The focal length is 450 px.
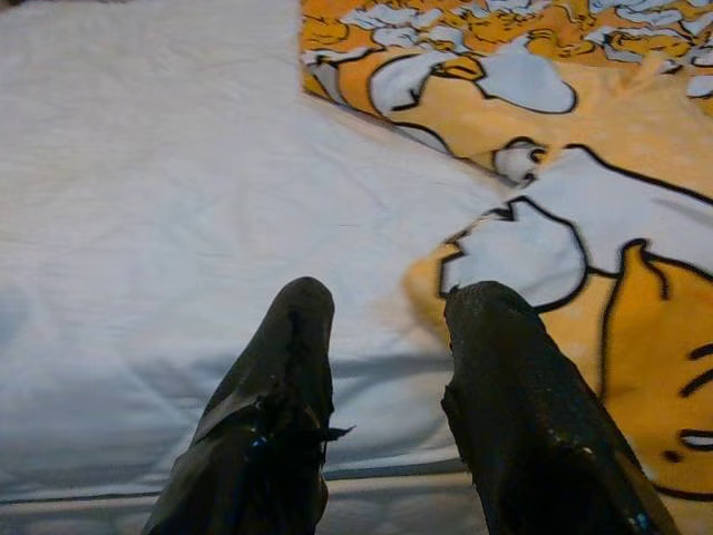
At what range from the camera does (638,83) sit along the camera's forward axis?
456mm

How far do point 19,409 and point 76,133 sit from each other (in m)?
0.364

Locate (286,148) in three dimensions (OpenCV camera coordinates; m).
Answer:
(-0.074, -0.125, 0.486)

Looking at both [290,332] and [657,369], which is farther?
[657,369]

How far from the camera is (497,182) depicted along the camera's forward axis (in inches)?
16.43

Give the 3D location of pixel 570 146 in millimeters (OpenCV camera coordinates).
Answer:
(176, -97, 368)

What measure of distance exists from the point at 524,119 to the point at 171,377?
0.367 metres

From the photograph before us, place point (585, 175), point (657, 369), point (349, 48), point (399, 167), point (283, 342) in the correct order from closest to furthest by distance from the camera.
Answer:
point (283, 342) → point (657, 369) → point (585, 175) → point (399, 167) → point (349, 48)

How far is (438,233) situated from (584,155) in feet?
0.429

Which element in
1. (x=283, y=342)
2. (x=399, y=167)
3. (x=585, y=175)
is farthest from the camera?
(x=399, y=167)

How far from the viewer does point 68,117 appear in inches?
22.19

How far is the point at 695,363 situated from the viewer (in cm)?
27.0

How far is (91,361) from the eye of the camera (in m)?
0.298

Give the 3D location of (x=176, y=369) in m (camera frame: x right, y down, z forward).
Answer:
(-0.117, 0.068, 0.294)

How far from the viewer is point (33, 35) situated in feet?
2.822

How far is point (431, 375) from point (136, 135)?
438 mm

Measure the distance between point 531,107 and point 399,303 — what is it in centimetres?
26.2

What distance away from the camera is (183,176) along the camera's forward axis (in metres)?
0.450

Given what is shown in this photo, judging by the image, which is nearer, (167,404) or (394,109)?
(167,404)

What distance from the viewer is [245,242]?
1.226 feet

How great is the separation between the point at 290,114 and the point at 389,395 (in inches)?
15.04

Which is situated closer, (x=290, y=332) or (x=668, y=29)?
(x=290, y=332)

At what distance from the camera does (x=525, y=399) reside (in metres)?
0.064
